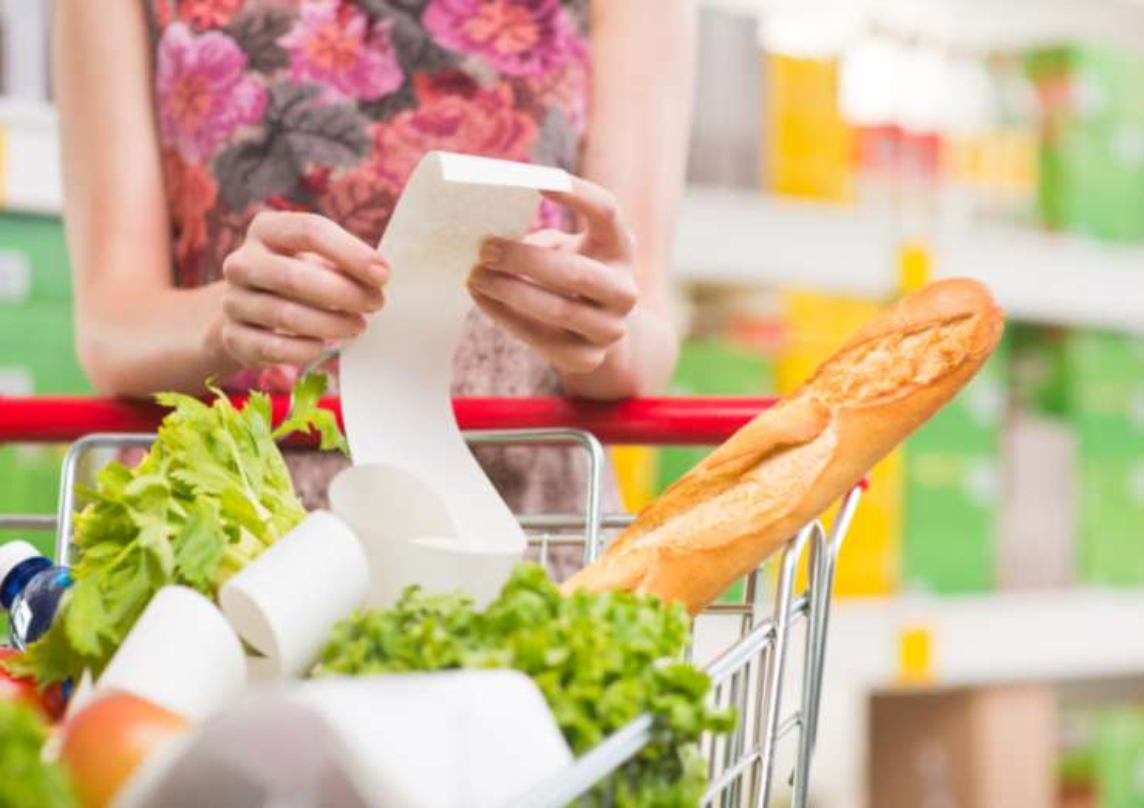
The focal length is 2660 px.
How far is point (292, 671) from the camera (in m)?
1.269
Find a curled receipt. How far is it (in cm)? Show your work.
Position in the image: (424, 365)
Endpoints: (390, 600), (455, 155)
Size in the image = sqrt((455 - 390)**2 + (600 - 155)**2) = 450 px
Actual size ~ 24.5 cm
Distance = focal length * actual size / size in the image = 2660 * 24.5 / 450 = 144.8 cm
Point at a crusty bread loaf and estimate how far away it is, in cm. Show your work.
Position in the image: (803, 450)
Endpoints: (565, 589), (991, 298)
Size in the image = sqrt((991 - 565)**2 + (589 - 298)**2) = 516 px
Actual size ~ 27.9 cm
Distance = focal length * actual size / size in the image = 2660 * 27.9 / 516 = 143.8 cm
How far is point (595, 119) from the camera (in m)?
2.139
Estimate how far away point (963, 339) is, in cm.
144.3
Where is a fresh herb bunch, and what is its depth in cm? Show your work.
Position in the image: (177, 519)
Endpoints: (22, 674), (322, 374)
Size in the image = sqrt((322 - 22)**2 + (674 - 374)**2) = 424 px
Actual size ~ 21.6 cm
Distance = focal length * actual size / size in the image = 2660 * 21.6 / 424 = 135.5 cm
